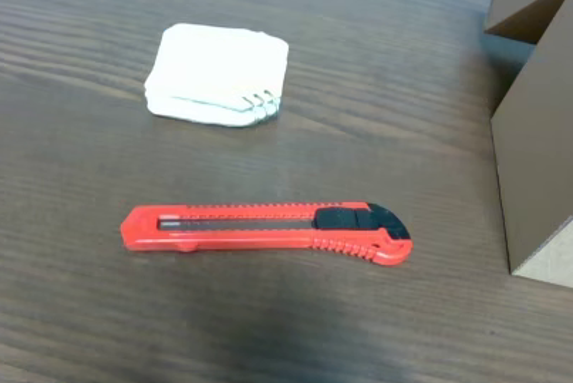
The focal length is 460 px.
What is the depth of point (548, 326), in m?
0.237
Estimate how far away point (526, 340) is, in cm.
23.1
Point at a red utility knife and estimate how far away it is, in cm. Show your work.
Pixel: (357, 229)
Endpoints: (126, 219), (408, 235)
Size in pixels = √((408 − 126)² + (235 − 219)²) = 282 px
Actual size ≈ 14.4 cm
Distance = focal length × actual size / size in pixels = 460 × 14.4 / 282 = 23.5 cm
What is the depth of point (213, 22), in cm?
34.7
